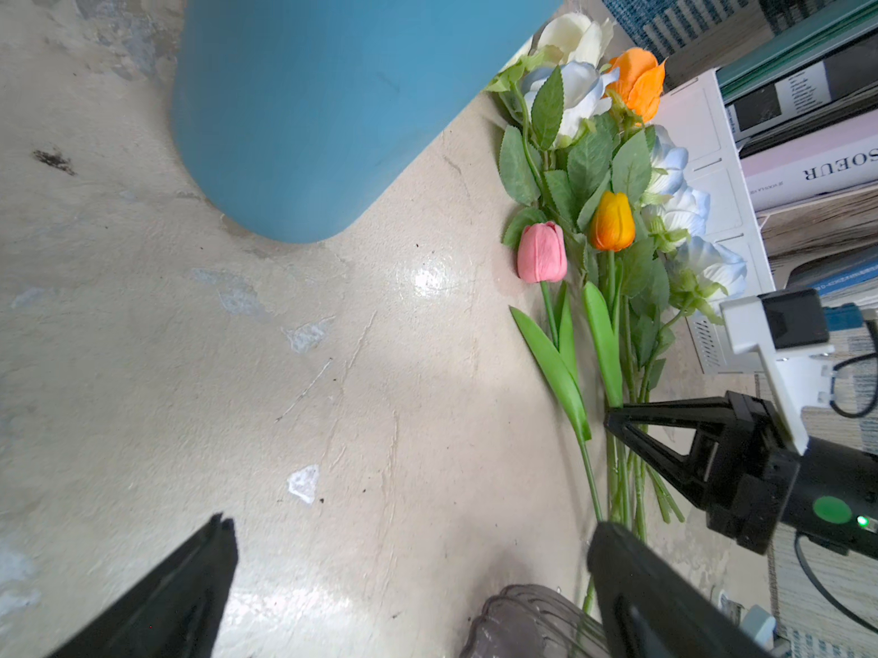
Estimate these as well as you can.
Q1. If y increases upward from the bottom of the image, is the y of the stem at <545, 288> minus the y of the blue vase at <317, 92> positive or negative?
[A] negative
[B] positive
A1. [A] negative

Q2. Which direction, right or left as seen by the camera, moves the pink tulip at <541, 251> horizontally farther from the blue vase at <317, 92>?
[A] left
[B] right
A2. [B] right

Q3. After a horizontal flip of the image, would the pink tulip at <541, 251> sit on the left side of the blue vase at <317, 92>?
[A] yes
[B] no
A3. [A] yes

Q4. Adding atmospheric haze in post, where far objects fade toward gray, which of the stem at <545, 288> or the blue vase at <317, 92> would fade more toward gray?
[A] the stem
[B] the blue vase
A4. [A] the stem

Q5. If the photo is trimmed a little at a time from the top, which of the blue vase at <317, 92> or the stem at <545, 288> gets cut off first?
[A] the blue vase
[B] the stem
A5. [A] the blue vase

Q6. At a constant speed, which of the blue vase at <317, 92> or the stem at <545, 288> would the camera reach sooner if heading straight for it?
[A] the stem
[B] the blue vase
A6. [B] the blue vase

